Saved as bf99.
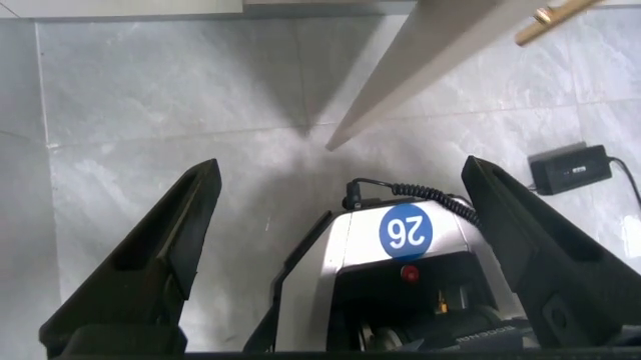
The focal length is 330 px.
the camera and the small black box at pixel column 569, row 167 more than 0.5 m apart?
yes
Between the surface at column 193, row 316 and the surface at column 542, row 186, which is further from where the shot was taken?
the surface at column 542, row 186
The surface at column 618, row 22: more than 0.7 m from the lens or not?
yes
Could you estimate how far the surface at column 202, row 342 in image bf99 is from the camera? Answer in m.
0.730 m
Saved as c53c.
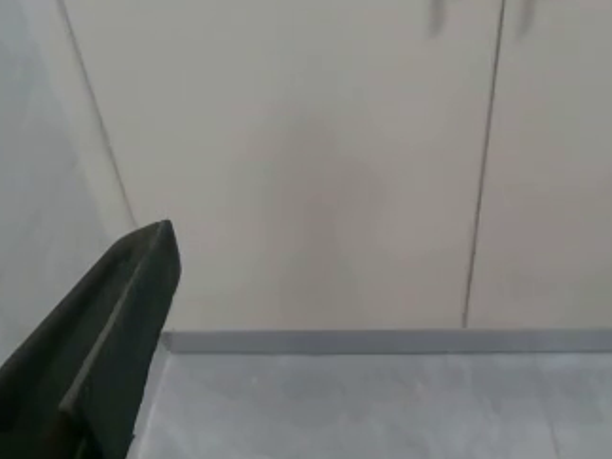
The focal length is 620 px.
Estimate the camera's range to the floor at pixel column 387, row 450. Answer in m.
0.770 m
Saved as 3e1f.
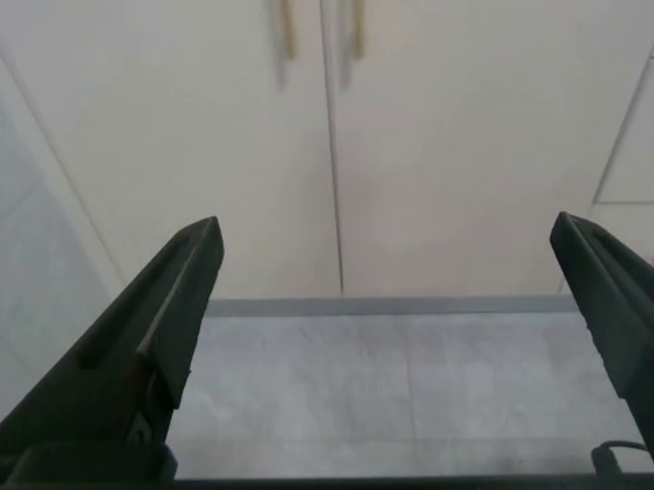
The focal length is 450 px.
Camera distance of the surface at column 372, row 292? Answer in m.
0.794 m
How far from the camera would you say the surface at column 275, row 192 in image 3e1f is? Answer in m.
0.658 m
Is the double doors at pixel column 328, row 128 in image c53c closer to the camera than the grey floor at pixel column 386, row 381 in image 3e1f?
yes
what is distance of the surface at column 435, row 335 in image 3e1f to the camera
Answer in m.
0.825 m
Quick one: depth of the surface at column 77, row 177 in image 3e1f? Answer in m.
0.661 m
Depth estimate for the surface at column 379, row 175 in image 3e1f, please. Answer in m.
0.627 m
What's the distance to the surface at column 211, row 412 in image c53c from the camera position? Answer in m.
0.843 m
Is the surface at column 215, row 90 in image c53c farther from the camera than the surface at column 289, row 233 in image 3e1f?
no
